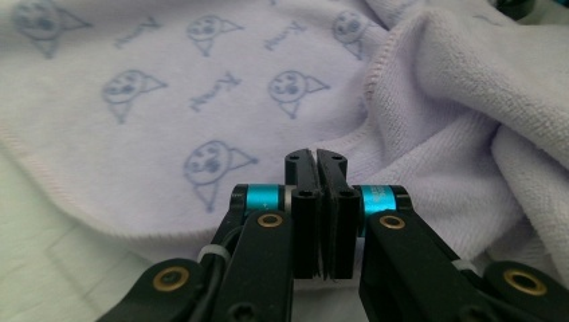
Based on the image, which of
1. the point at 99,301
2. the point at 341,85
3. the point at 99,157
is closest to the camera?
the point at 99,301

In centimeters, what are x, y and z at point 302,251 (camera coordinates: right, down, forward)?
(0.5, 2.5, 8.0)

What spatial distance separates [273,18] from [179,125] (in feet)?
0.279

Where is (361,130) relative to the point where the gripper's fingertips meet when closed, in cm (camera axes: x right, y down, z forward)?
(2.6, -2.1, 2.0)

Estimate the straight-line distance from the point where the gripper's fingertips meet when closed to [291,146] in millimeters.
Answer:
21

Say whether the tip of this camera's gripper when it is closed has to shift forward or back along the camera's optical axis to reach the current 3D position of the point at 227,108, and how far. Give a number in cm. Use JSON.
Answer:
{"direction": "forward", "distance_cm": 2.4}

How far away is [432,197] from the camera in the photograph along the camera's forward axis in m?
0.096

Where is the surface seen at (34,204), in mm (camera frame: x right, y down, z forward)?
(-98, 17, 113)

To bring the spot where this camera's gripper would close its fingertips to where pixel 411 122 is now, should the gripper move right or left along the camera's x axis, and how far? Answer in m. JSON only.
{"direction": "right", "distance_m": 0.039}

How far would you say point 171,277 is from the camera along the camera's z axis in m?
0.058

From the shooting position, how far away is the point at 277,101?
0.139 meters

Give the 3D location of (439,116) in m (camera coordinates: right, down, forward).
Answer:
(0.062, -0.018, 0.117)

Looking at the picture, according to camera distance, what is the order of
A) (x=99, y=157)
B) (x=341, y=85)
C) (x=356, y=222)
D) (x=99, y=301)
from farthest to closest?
(x=341, y=85) → (x=99, y=157) → (x=99, y=301) → (x=356, y=222)

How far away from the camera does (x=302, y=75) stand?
0.147m

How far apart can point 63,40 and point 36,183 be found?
0.275 feet

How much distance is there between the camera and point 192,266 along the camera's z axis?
0.061 metres

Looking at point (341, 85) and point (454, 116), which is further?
point (341, 85)

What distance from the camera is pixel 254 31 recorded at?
161mm

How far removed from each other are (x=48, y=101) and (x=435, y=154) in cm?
16.9

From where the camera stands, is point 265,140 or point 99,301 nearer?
point 99,301

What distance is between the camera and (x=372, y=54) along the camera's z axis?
0.156 metres

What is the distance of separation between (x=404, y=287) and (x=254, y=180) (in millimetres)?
77

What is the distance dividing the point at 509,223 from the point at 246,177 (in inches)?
3.67

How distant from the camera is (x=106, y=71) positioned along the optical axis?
0.477ft

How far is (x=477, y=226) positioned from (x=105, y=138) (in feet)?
0.485

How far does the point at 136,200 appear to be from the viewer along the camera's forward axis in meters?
0.115

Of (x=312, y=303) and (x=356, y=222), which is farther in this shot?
(x=312, y=303)
